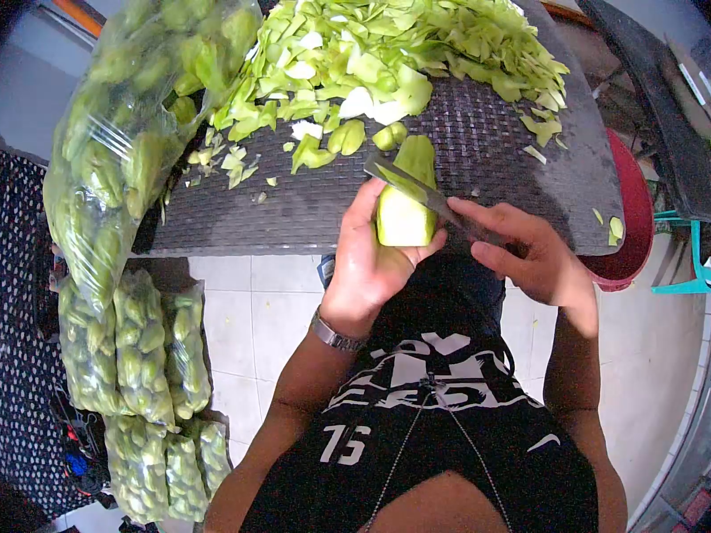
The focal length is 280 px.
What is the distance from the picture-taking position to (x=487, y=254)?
0.24 meters

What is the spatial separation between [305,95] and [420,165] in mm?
245

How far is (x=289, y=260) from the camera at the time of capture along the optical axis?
1.11 metres

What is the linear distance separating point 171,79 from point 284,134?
0.21m

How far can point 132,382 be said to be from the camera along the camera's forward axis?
0.69m

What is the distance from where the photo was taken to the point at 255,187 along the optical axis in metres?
0.38

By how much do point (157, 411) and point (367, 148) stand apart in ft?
3.68

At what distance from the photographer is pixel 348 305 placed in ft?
0.91

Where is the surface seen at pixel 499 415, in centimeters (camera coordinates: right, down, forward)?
(14.2, 14.9, 21.7)

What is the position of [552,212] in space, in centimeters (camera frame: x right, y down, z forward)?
(27.9, -7.7, 31.2)

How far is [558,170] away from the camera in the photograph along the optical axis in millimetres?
309

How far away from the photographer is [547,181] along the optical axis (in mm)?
314

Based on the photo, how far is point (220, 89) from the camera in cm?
36.8

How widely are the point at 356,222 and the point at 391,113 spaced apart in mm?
205

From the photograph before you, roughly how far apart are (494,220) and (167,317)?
1.18 meters

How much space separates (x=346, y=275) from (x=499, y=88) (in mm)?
373

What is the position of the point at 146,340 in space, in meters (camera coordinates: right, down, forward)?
(-0.787, 0.278, 0.783)

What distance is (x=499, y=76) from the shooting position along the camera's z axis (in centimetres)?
31.1
